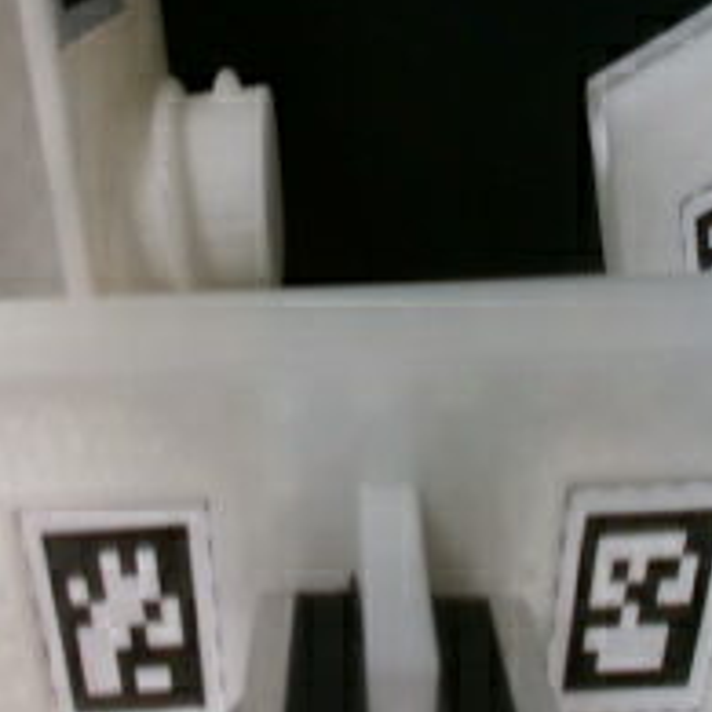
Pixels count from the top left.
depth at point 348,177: 127 millimetres
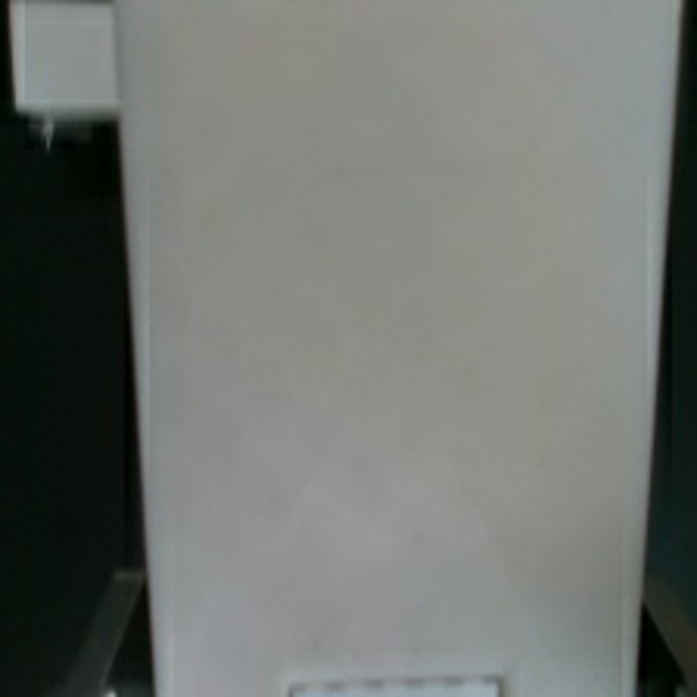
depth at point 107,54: 176 millimetres
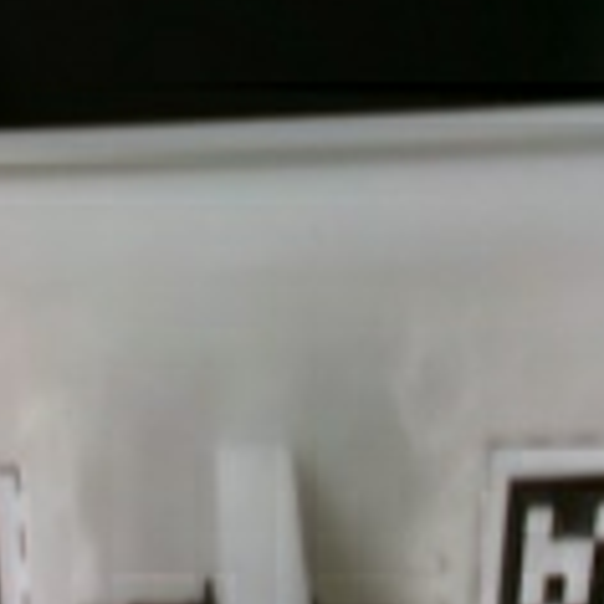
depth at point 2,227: 94 millimetres
